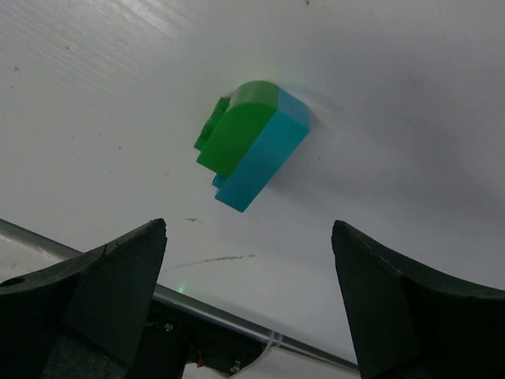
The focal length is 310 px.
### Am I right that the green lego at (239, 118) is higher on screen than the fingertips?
yes

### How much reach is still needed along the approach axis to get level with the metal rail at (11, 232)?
5.0 cm

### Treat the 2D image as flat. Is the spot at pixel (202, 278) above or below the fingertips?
below

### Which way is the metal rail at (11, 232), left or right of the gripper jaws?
left

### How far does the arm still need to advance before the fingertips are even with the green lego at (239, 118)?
3.6 cm

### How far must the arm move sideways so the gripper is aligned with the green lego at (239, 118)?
left by 0.4 cm

